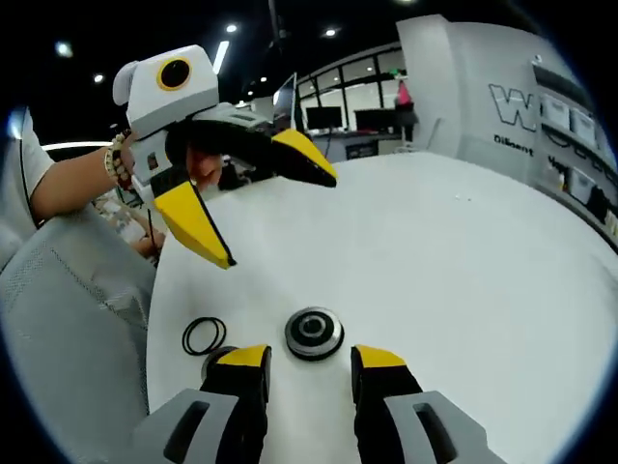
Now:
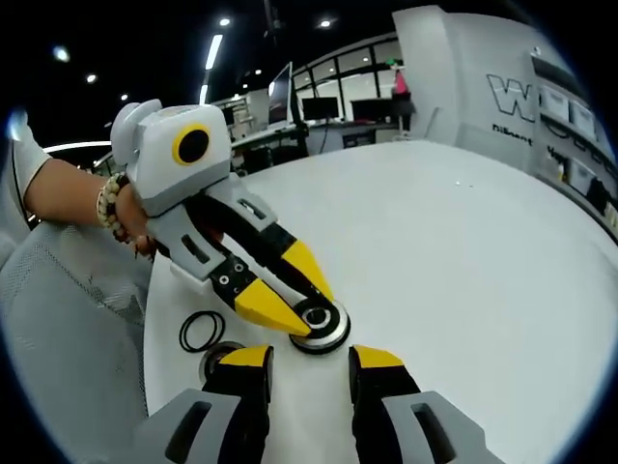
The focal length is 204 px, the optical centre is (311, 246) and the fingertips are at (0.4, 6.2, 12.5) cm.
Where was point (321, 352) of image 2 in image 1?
[316, 358]
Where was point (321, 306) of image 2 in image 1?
[316, 316]
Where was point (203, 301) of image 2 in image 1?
[205, 307]
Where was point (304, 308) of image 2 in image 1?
[301, 318]
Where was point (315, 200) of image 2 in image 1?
[317, 211]
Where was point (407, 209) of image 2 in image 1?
[407, 222]
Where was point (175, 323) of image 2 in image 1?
[178, 327]
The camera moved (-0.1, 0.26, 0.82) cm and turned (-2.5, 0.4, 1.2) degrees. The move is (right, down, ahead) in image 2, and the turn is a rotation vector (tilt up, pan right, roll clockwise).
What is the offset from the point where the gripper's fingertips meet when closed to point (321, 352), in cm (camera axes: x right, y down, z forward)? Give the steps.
Match in image 1: (316, 358)
Lens distortion: too large to triangulate
Estimated depth ≈ 12.1 cm
Right of the camera ≈ 0.6 cm
Down from the camera ≈ 6.9 cm
Offset = (right, down, depth) - fingertips = (0.6, 6.9, 12.1) - (0.4, 6.2, 12.5) = (0.2, 0.7, -0.4) cm
Would the fingertips close on that exact spot? yes
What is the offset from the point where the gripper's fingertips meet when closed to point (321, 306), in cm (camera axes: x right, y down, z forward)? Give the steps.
Match in image 1: (316, 316)
Lens distortion: small
Corrected for the turn = (316, 316) rotated by (2.5, -0.4, -1.2) degrees = (316, 306)
Disparity in x = 316 - 321 = -5 px, too small to triangulate
Estimated depth ≈ 13.4 cm
Right of the camera ≈ 0.7 cm
Down from the camera ≈ 4.1 cm
Offset = (right, down, depth) - fingertips = (0.7, 4.1, 13.4) - (0.4, 6.2, 12.5) = (0.3, -2.1, 0.9) cm
Would the fingertips close on that exact spot? no
